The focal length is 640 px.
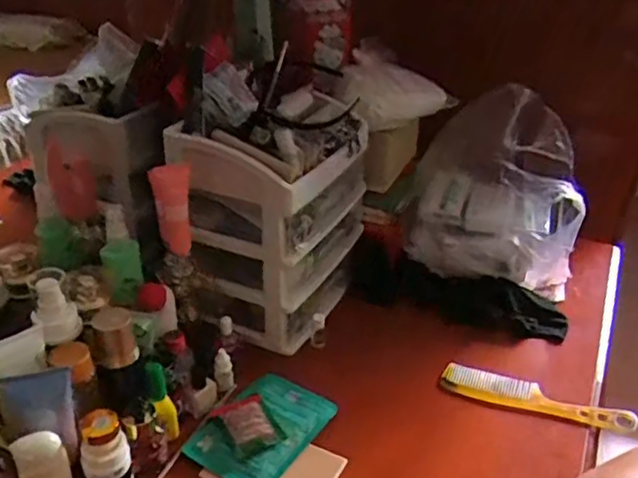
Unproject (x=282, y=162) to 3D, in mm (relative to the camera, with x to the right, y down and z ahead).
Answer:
(-41, -85, 714)

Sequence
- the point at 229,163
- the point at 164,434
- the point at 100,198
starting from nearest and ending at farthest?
the point at 164,434 < the point at 229,163 < the point at 100,198

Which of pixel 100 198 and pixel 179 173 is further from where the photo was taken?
pixel 100 198

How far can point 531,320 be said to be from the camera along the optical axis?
0.86 meters

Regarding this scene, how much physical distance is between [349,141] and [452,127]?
0.25m

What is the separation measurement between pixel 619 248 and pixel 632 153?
0.17m

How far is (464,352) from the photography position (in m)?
0.81

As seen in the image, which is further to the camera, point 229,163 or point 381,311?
point 381,311

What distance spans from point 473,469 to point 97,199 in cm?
55.0

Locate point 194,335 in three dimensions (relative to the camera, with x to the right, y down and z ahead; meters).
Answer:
(-0.148, 0.115, 0.764)

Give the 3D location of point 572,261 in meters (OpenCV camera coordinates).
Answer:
(0.412, 0.037, 1.039)

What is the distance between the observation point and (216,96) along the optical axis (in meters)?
0.76

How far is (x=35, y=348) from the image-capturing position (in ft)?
1.95

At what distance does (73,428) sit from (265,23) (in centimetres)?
57.7

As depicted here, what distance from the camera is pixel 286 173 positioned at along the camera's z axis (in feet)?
2.34

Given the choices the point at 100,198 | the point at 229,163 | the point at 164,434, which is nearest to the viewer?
the point at 164,434

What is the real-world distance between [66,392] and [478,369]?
1.532 feet

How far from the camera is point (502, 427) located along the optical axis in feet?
2.32

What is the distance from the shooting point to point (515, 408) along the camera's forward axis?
72.4cm

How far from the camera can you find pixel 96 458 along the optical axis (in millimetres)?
574

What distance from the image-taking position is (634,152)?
1.11 m

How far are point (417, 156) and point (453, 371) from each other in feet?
1.25

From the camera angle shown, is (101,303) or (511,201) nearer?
(101,303)
